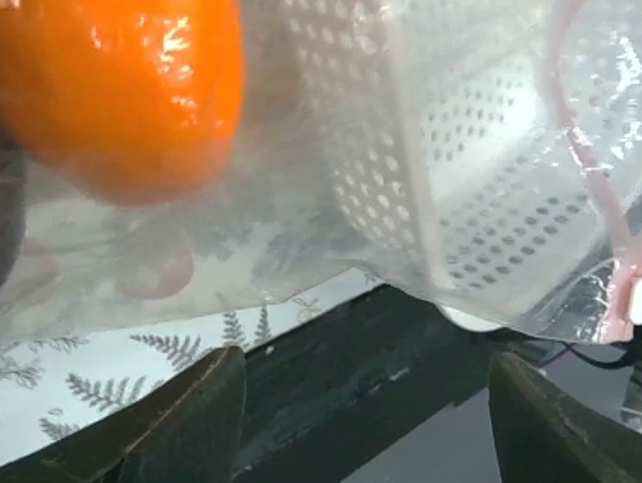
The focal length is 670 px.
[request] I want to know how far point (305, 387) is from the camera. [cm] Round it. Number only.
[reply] 37
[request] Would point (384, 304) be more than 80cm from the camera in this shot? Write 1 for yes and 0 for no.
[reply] 0
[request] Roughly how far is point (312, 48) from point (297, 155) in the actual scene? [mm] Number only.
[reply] 60
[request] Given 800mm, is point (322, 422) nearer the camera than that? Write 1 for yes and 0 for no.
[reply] 1
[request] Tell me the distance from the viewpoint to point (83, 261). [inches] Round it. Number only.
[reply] 10
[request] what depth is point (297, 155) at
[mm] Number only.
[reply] 316
